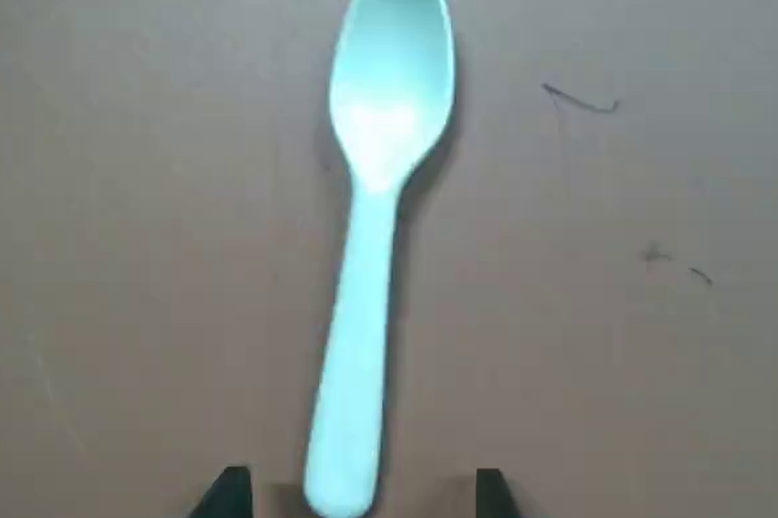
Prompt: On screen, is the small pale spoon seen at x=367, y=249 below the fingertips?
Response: No.

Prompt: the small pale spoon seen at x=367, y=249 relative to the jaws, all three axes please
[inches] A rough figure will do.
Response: The move is 0 in right, 3 in up and 0 in back.

